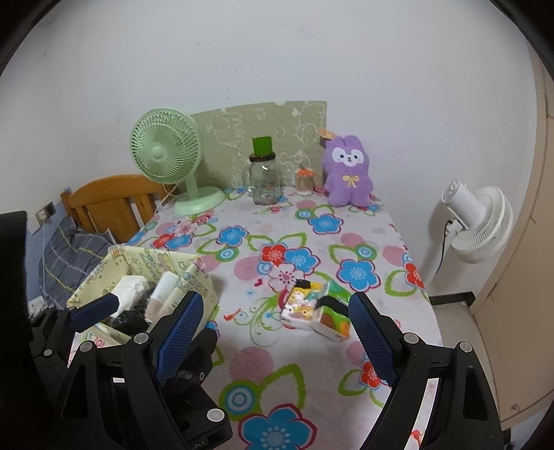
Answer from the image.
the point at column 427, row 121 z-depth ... 48.7cm.
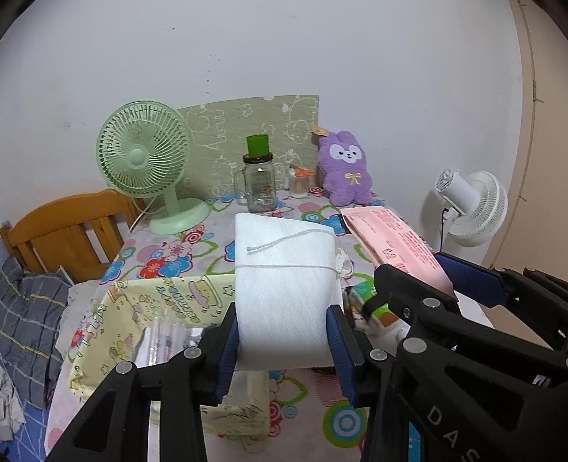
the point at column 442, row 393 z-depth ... 3.3cm.
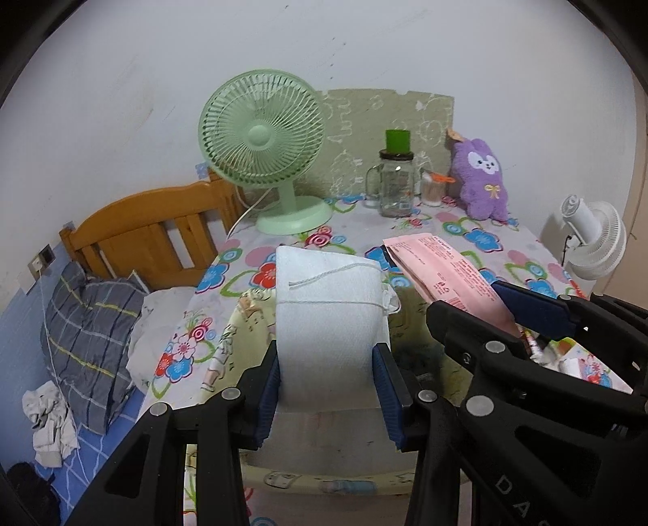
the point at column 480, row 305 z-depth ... 10.6cm.
